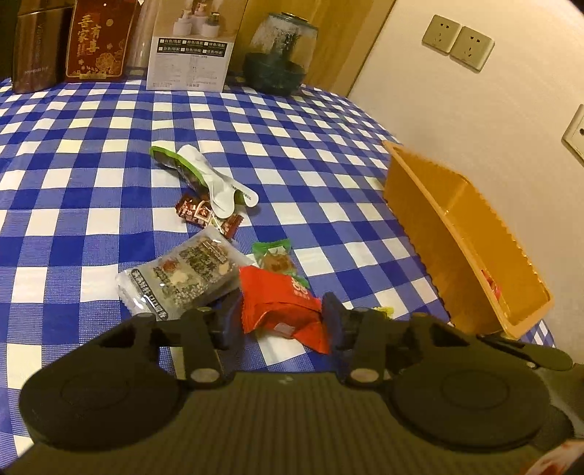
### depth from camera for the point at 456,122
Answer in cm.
About 44 centimeters.

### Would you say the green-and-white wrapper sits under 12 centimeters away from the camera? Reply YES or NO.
NO

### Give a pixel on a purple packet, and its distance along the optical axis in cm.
I can't tell, because I don't see any purple packet.

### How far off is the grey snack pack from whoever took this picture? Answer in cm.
The grey snack pack sits about 15 centimeters away.

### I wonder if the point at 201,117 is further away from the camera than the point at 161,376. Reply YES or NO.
YES

